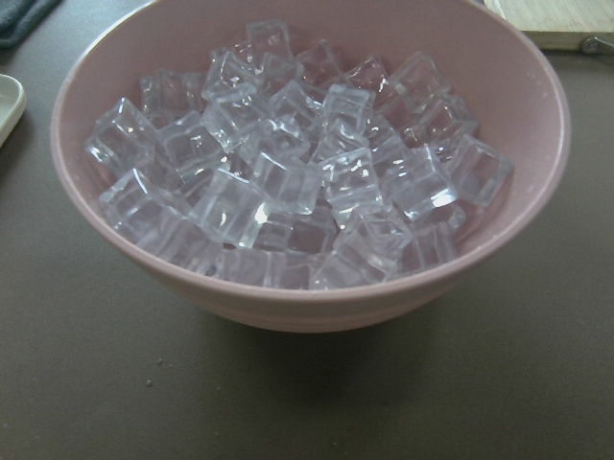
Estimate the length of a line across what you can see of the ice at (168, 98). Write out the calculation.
Physical size ≈ 2.9 cm
Edge pixels: (141, 98), (200, 98)
Size in the image = 200 - 141 = 59 px
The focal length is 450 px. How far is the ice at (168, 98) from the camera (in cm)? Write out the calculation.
Distance from the camera = focal length × physical size / size in the image = 450 × 2.9 / 59 = 22.1 cm
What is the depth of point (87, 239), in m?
0.265
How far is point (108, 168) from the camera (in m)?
0.185
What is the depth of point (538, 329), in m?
0.229
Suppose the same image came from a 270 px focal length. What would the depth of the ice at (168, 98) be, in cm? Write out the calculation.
Distance from the camera = focal length × physical size / size in the image = 270 × 2.9 / 59 = 13.3 cm
